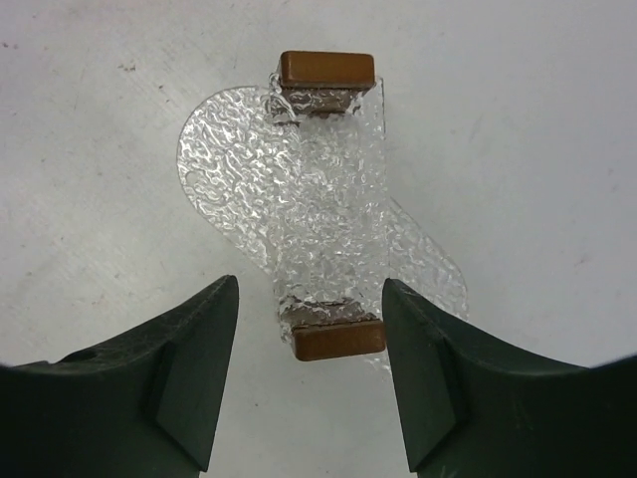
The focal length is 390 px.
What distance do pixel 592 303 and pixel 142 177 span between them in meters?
0.422

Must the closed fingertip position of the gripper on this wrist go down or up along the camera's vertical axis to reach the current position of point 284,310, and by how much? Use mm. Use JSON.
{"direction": "down", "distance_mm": 40}

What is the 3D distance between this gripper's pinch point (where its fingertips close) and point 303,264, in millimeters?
170

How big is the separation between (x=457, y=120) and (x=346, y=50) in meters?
0.114

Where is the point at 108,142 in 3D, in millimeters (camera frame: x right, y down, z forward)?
(-155, -71, 291)

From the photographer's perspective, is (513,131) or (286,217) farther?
(513,131)

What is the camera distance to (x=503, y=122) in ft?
1.152

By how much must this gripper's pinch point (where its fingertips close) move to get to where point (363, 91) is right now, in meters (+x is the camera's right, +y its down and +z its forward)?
(0.034, -0.115, 0.107)

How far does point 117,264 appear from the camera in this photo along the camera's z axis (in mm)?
295

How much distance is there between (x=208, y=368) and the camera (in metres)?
0.110

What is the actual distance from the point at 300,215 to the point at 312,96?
3.92 inches

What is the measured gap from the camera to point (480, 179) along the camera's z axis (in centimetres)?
34.9

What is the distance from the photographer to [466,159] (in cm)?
34.6

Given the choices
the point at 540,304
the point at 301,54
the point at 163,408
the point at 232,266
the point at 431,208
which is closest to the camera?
the point at 163,408

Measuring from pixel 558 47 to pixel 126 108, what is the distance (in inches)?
15.02

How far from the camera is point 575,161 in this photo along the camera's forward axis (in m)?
0.367

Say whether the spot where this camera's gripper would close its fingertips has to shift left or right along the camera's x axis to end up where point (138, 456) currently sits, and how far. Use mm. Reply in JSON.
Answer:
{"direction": "left", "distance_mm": 30}

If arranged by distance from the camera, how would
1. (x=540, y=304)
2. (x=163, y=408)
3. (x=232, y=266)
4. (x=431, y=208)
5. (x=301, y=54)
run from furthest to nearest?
(x=540, y=304) > (x=431, y=208) > (x=232, y=266) > (x=301, y=54) > (x=163, y=408)

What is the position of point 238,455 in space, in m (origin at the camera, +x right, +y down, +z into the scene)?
(-0.064, 0.178, 0.317)

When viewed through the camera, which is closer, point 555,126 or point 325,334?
point 325,334

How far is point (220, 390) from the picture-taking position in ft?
0.403

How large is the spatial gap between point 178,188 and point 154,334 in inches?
9.08

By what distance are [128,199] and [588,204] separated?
0.410 meters

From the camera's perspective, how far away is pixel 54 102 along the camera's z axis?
28.3cm

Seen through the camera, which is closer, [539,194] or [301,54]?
[301,54]

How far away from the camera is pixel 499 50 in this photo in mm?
348

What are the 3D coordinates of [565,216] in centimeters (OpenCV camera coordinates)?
(23.6, -2.0, 36.7)
